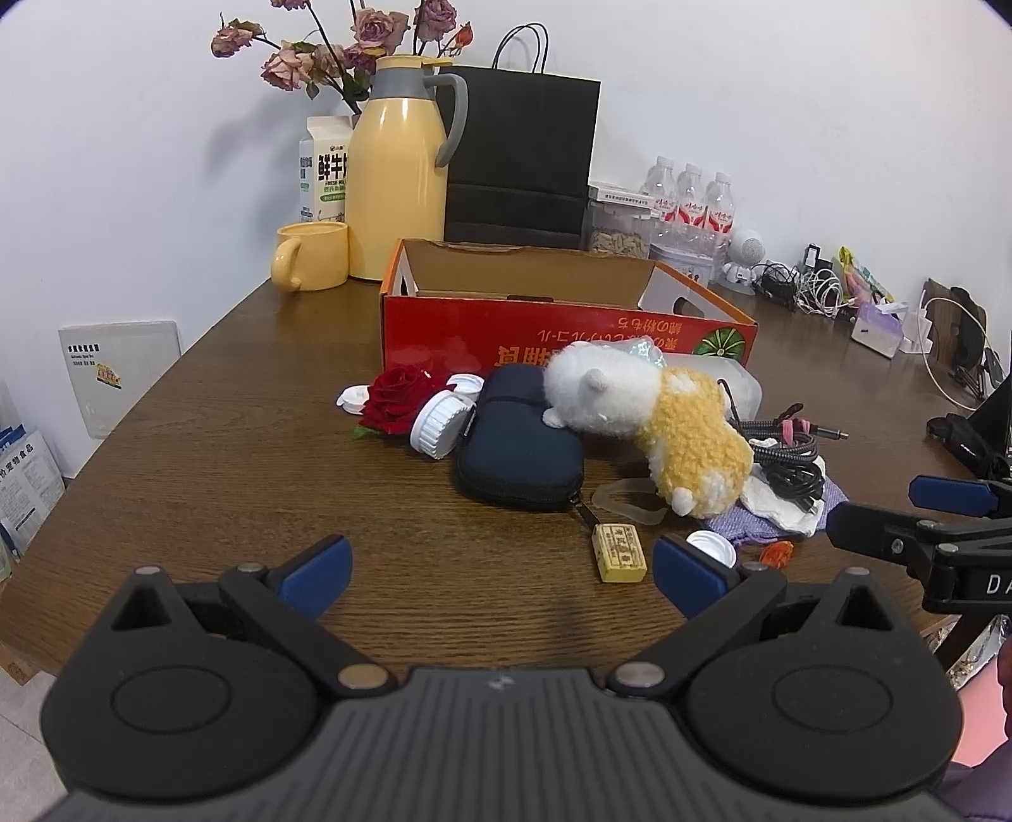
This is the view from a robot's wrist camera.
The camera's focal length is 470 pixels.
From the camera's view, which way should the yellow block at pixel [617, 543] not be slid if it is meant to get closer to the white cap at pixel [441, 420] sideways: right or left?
Right

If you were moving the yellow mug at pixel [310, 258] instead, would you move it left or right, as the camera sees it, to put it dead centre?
Right

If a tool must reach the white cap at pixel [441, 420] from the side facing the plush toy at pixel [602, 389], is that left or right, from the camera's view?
Right

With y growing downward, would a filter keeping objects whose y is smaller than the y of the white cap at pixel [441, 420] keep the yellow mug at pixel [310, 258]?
Yes

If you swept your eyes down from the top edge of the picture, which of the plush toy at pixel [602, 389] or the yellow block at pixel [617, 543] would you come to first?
The plush toy

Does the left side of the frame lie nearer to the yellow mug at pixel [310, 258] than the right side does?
Yes

